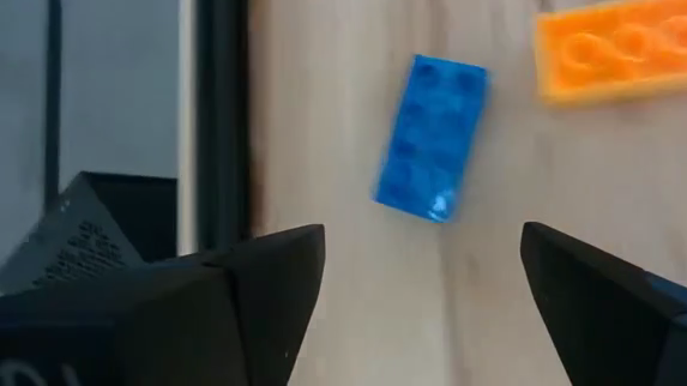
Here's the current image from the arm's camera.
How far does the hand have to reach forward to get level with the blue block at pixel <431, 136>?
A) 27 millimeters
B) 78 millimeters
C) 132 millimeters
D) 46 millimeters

D

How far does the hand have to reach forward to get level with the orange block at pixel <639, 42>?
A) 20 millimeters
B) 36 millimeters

B

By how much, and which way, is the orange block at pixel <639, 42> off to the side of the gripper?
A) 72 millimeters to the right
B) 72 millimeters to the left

A

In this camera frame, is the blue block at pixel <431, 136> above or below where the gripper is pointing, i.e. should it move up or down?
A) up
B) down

A

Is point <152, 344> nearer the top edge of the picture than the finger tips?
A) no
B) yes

A

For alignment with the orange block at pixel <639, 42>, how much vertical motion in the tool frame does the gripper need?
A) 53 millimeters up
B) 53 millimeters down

A

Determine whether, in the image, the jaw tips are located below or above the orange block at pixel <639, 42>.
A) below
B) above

A

